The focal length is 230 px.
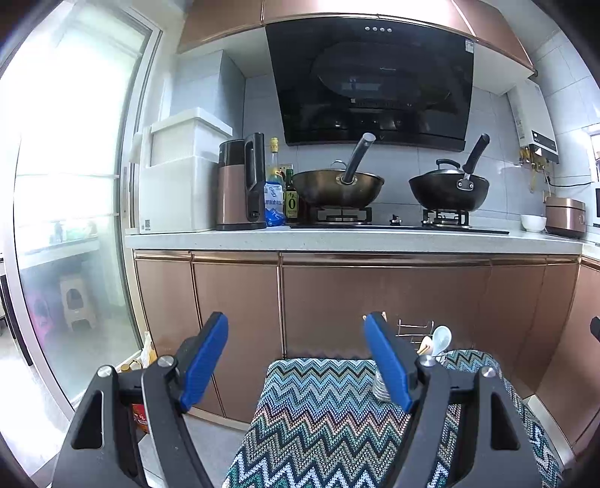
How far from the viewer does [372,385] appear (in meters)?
0.44

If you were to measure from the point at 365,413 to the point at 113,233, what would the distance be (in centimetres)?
109.3

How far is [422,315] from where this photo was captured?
0.52 metres

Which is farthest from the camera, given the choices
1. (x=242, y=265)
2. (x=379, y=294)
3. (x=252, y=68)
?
(x=252, y=68)

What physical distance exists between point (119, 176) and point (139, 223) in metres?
0.34

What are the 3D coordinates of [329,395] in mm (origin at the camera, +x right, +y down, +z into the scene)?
(72, 317, 438)

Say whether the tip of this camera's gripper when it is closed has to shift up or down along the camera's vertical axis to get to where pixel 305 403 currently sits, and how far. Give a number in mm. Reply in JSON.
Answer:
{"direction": "down", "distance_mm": 286}

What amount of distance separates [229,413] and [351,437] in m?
0.62

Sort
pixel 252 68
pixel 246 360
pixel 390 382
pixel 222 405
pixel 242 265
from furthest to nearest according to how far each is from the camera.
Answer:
pixel 252 68
pixel 222 405
pixel 246 360
pixel 242 265
pixel 390 382

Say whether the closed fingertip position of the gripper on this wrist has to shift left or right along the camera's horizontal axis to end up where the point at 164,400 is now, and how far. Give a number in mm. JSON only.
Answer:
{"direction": "left", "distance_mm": 43}

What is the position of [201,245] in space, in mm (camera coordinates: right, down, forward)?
(-260, -19, 588)

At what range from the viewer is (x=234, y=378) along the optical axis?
66.5 cm

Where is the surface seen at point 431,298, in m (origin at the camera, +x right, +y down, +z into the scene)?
(0.342, 0.117, 0.508)

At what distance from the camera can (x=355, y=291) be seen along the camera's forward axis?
0.54 metres

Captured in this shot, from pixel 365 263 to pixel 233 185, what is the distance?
0.40 metres

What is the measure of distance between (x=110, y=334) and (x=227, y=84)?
1259 mm

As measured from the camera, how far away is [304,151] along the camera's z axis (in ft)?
3.48

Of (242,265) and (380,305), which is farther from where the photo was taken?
(242,265)

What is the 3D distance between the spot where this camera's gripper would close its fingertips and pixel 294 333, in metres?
0.50

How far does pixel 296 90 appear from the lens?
0.80 meters

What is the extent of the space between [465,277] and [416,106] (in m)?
0.76

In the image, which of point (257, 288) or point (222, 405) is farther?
point (222, 405)

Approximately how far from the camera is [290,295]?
0.57 metres

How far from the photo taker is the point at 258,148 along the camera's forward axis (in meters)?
0.55

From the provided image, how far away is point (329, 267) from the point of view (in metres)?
0.54

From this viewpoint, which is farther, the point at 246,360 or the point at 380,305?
the point at 246,360

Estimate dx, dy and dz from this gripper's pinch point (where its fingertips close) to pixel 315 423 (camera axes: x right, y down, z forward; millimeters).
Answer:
(35, 297, 227)
